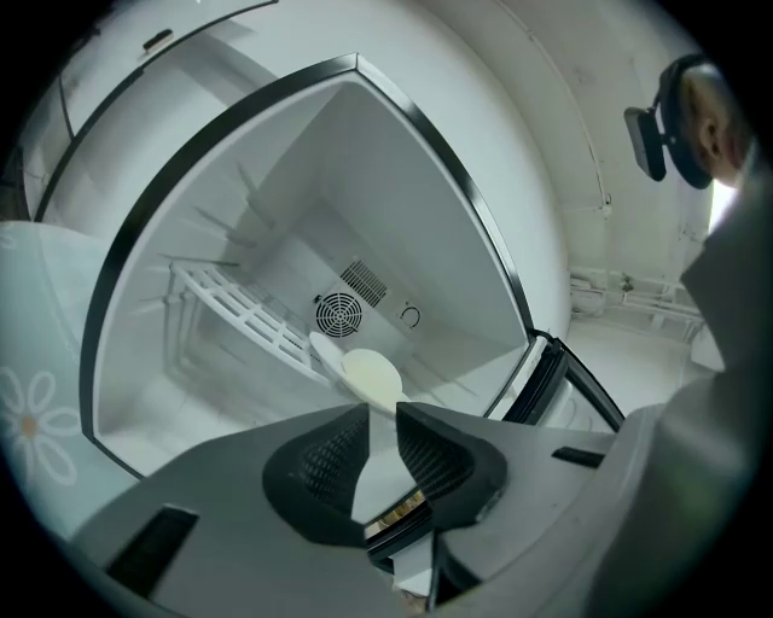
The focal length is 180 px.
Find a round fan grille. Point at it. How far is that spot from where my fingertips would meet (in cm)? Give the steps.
Where the fingertips would meet: at (398, 392), depth ≈ 11.0 cm
Round fan grille: at (339, 312), depth ≈ 30.0 cm
Ahead = object depth - fingertip depth = 30.0 - 11.0 = 19.0 cm
Right of the fingertips ≈ -8.6 cm
Down from the fingertips ≈ -4.9 cm
Total distance = √(ahead² + right² + down²) = √(19.0² + (-8.6)² + (-4.9)²) = 21.4 cm
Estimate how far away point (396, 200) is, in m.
0.174
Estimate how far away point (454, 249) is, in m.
0.181
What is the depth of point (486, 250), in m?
0.152
